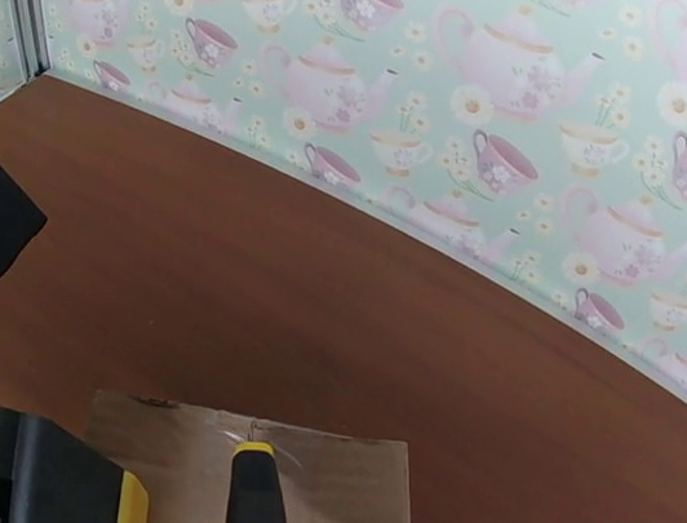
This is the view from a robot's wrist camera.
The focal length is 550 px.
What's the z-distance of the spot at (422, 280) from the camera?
The spot at (422, 280) sits about 49.4 cm away.

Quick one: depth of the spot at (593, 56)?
Roughly 37.1 cm.

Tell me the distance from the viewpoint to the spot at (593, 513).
Estimated at 37.3 cm.

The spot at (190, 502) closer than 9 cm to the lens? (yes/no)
No.

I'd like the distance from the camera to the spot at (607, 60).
Depth: 36.7 cm.

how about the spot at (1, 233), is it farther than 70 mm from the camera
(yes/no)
Yes.

